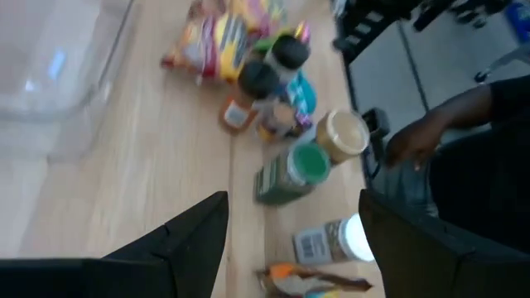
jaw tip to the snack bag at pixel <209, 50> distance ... 28.4 cm.
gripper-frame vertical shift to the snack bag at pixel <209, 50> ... Up by 6.0 cm.
